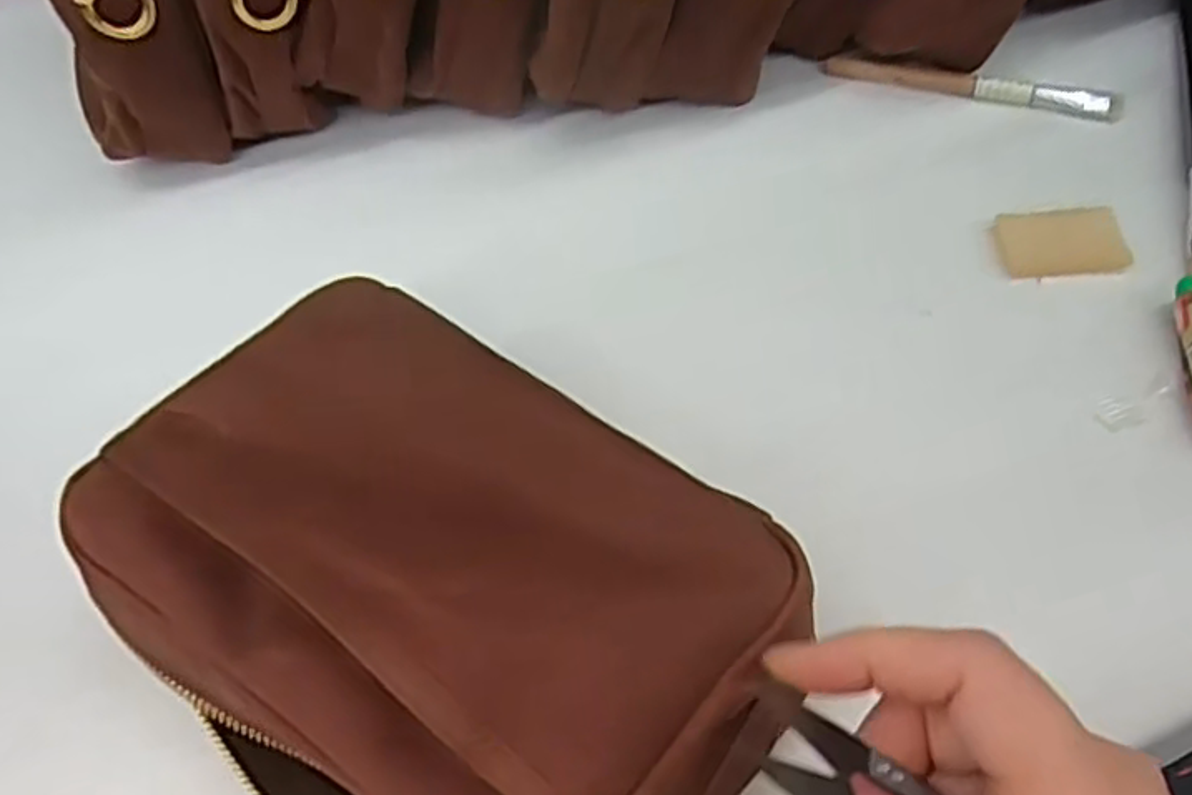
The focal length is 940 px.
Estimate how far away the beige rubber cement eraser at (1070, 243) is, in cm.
36.7
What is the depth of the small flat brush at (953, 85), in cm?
42.0
